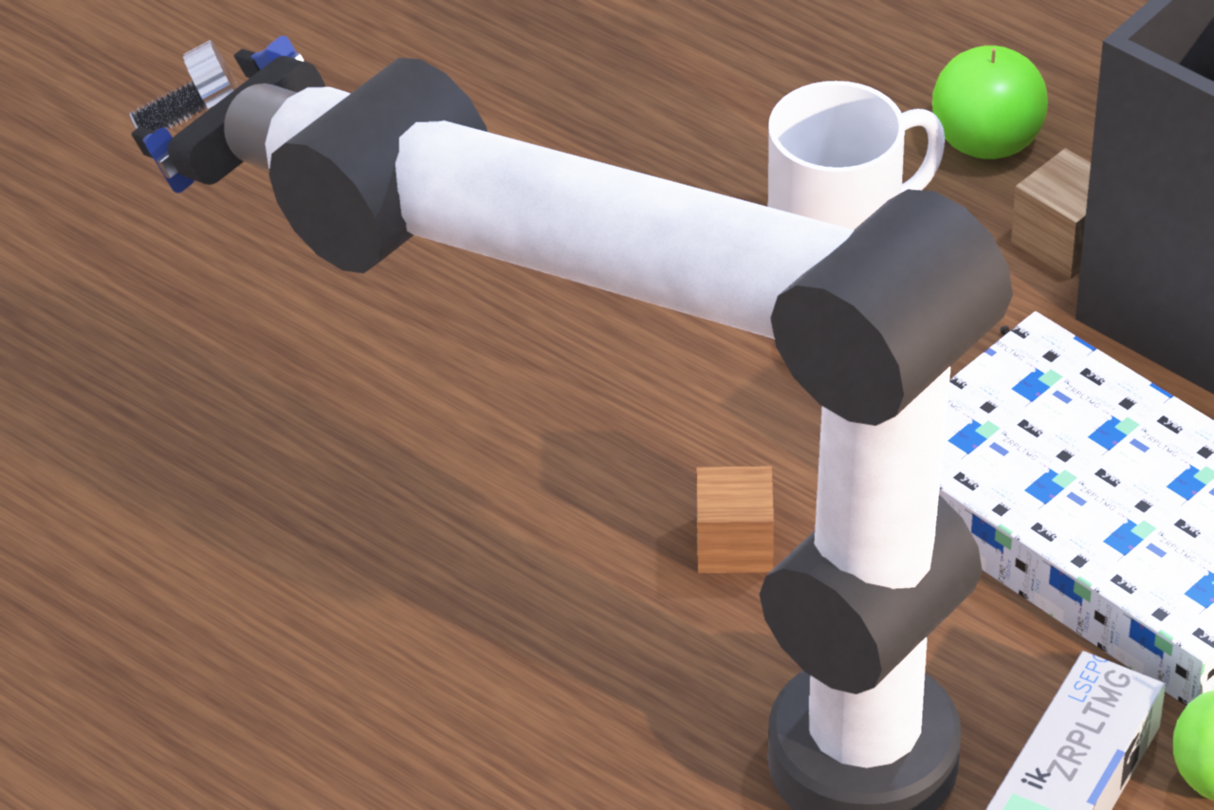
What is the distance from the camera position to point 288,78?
1963mm

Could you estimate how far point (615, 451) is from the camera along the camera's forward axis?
2.116 meters

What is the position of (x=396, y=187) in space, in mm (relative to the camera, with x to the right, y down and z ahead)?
(-105, -109, 1808)

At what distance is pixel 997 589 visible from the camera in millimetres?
2034

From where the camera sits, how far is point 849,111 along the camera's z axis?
2.200 m

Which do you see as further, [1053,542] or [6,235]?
[6,235]

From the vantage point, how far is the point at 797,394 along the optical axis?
2145mm

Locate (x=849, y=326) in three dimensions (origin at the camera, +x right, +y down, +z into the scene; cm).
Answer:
(11.1, -3.6, 165.4)

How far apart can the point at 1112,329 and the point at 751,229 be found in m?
0.513

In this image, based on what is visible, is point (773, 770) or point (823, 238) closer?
point (823, 238)

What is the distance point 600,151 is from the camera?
2.299 meters

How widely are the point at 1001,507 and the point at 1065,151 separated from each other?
0.300 meters

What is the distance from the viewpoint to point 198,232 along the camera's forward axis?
2.254 meters

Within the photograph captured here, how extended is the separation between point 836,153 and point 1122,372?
249 mm

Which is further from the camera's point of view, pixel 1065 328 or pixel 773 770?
pixel 1065 328

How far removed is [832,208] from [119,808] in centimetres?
56.2

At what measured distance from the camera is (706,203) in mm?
1731

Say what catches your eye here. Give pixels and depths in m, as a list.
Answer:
- block (1053, 212): 2.184 m
- mug (843, 152): 2.224 m
